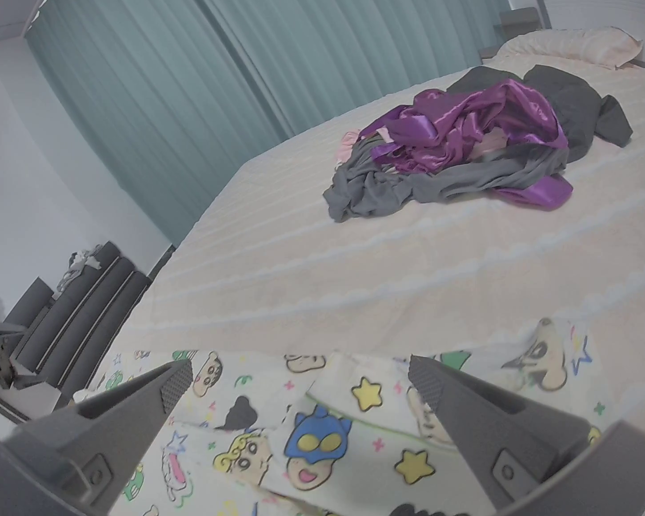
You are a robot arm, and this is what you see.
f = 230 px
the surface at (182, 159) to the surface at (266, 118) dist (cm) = 76
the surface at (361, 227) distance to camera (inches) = 12
